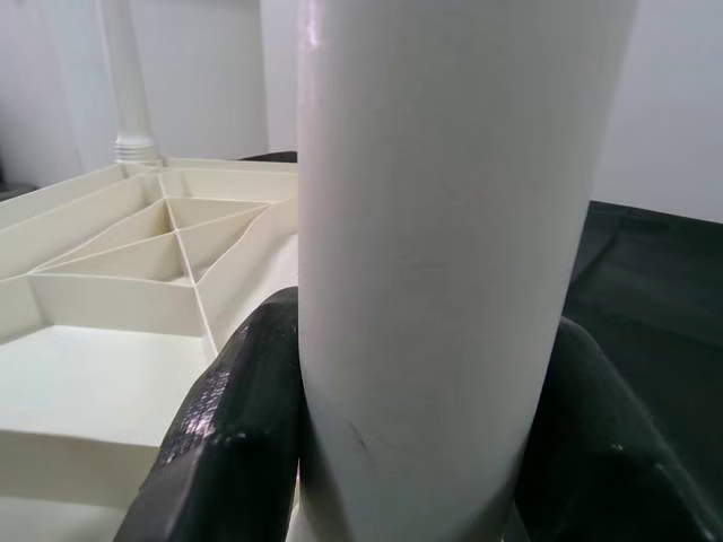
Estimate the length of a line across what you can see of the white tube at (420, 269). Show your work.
Real size ≈ 3.4 cm
Edges: (299, 267), (568, 273)
Apparent size = √((568 - 299)² + (273 - 267)²) = 269 px
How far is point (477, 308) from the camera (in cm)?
5.3
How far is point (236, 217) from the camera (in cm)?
36.7
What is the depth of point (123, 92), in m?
0.445
